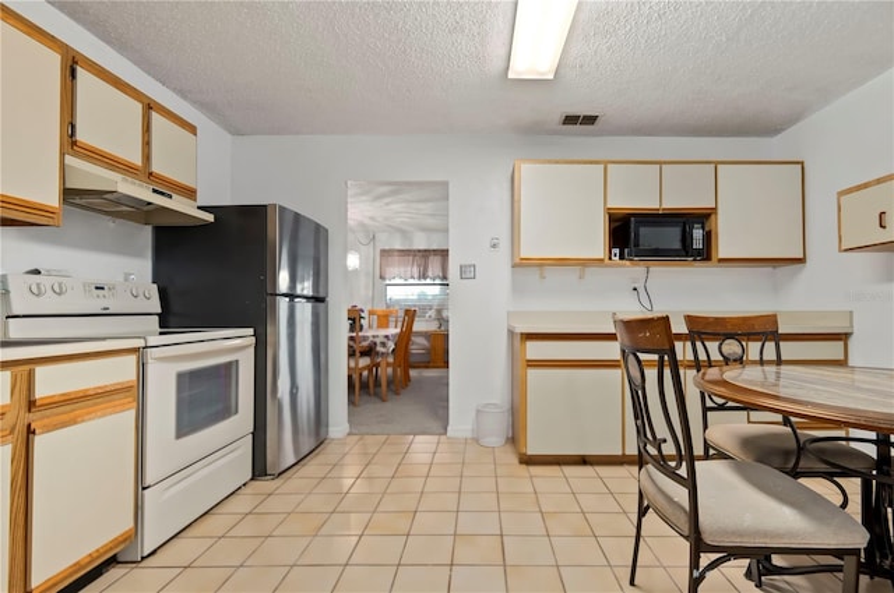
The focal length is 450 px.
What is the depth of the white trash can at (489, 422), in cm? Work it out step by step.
Edges: (491, 402), (491, 447)
True size ≈ 31.4 cm
Size in pixels = 447 - 402 = 45 px
Depth = focal length * true size / size in pixels = 450 * 31.4 / 45 = 314.0 cm
